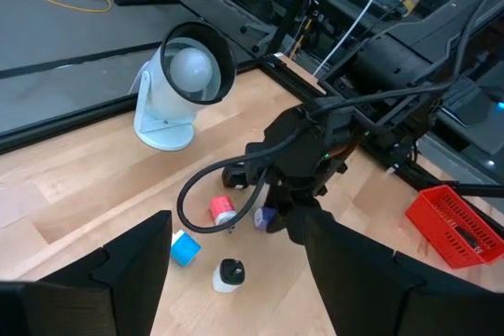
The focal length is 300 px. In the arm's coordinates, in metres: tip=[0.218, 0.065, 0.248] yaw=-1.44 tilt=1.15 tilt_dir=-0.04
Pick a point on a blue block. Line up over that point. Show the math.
Blue block: at (185, 248)
Spot straight below the gripper: below the picture
Error right in the picture ≈ 0.046 m
Error up in the picture ≈ 0.122 m
Picture right, in the arm's axes = (cos(yaw), sin(yaw)) = (cos(-1.44), sin(-1.44)) = (0.130, -0.991)
Picture up, in the arm's axes = (-sin(yaw), cos(yaw)) = (0.991, 0.130)
Move = error right × picture right + error up × picture up = 0.046 × (0.130, -0.991) + 0.122 × (0.991, 0.130) = (0.127, -0.030) m
Target = tip + move = (0.218, 0.065) + (0.127, -0.030) = (0.345, 0.035) m
Length of the move = √(0.127² + (-0.030)²) = 0.130 m
Lined up before the move (within 0.02 m)? 0.130 ≥ 0.02, so no
